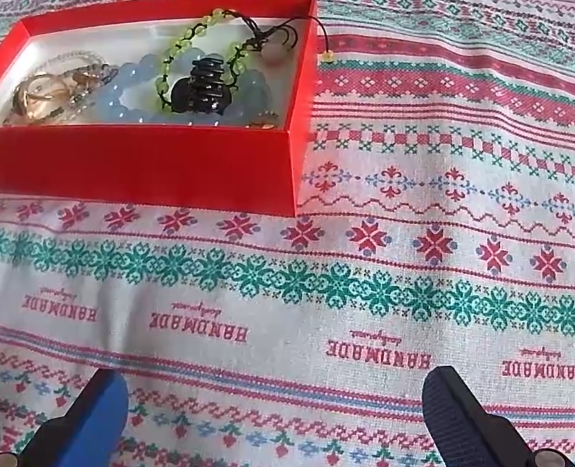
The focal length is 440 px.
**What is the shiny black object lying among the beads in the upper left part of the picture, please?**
It appears to be a black claw-style hair clip.

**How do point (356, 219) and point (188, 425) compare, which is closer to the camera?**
Point (188, 425).

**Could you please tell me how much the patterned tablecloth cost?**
I'm sorry, but the photo doesn't show what the tablecloth cost.

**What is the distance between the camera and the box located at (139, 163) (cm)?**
Approximately 17.5 centimetres.

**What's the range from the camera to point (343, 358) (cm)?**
Approximately 16.1 centimetres.

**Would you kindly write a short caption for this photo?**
An open red box of beaded accessories rests on a festive patterned cloth.

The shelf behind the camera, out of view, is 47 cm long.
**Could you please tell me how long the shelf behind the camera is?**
It is 47 cm long.

